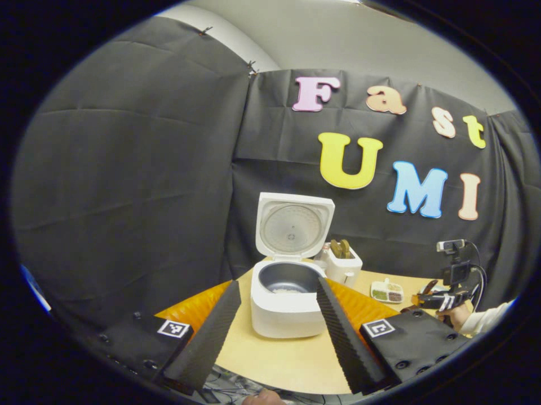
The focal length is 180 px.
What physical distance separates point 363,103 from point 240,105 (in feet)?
2.614

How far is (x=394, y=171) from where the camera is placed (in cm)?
80.3

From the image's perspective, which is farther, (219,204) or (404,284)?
(219,204)

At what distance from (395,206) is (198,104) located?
125.1 centimetres

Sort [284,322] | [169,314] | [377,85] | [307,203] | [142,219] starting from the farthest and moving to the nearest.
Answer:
[377,85] > [142,219] > [307,203] > [284,322] > [169,314]

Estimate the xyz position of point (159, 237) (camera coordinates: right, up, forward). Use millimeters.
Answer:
(-527, -182, 722)

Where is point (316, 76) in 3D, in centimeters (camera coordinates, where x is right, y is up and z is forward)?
(29.8, 97.1, 89.9)

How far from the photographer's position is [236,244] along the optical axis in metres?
1.193

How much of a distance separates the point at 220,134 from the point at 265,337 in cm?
111.7

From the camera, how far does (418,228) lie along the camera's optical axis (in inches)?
30.03

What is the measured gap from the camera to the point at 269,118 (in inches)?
40.93

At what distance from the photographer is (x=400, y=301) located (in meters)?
0.513

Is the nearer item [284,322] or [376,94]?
[284,322]

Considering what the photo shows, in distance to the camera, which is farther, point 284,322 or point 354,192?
point 354,192

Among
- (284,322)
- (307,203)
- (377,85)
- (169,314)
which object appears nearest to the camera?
(169,314)

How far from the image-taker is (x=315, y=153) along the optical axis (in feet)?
3.130

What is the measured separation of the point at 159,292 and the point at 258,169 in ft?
3.279

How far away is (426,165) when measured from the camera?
709 millimetres

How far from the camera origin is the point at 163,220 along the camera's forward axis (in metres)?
0.737

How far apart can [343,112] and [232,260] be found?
131.4 centimetres

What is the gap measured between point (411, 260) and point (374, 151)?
30.44 inches

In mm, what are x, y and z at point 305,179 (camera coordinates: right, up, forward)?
(195, 150, 992)

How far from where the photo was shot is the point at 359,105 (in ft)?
2.693
